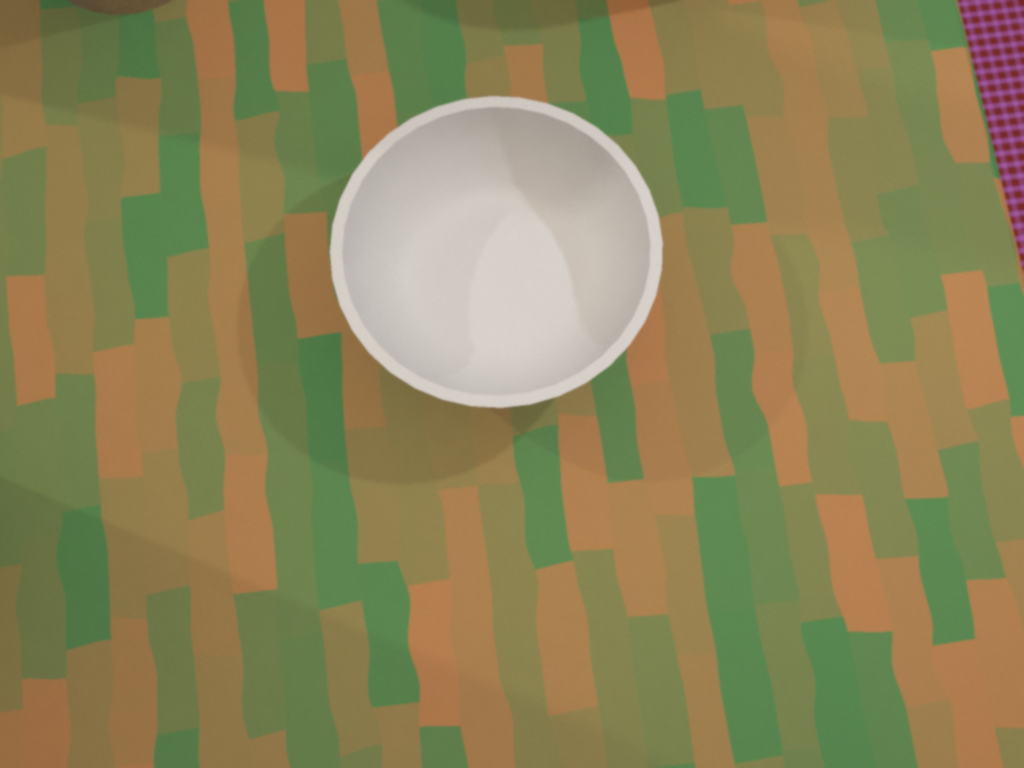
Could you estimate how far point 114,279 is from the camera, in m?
0.383 metres
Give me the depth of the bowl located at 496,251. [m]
0.381 metres
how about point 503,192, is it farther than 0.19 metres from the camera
Yes
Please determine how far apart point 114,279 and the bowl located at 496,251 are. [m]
0.103 metres
